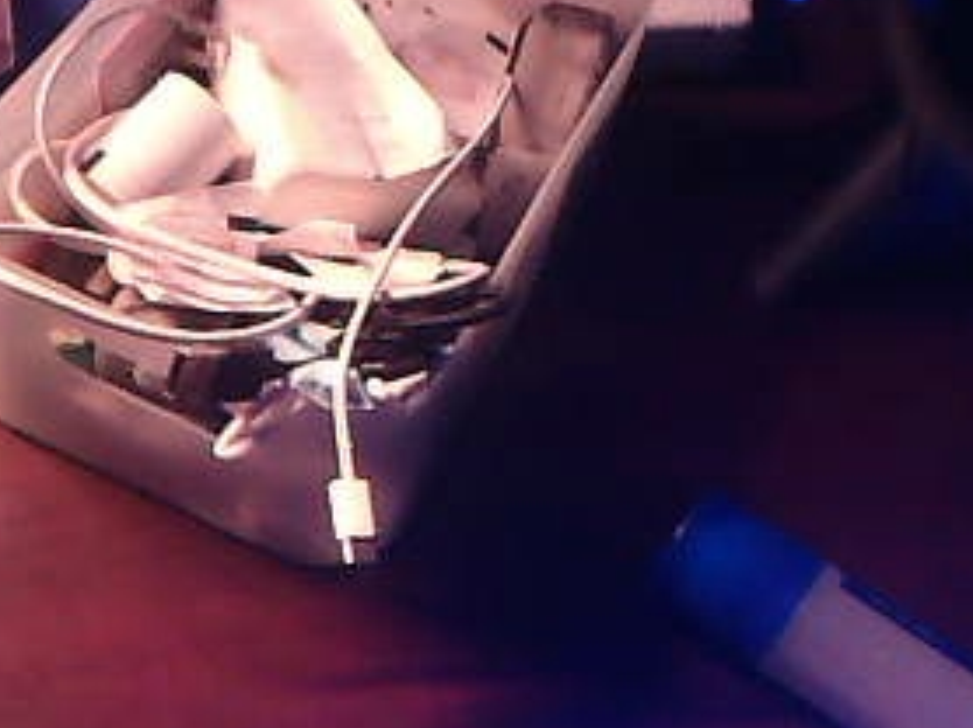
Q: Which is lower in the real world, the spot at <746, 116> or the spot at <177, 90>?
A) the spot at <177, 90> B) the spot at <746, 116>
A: B) the spot at <746, 116>
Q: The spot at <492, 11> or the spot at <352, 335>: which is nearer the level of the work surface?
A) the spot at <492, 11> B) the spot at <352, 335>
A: A) the spot at <492, 11>
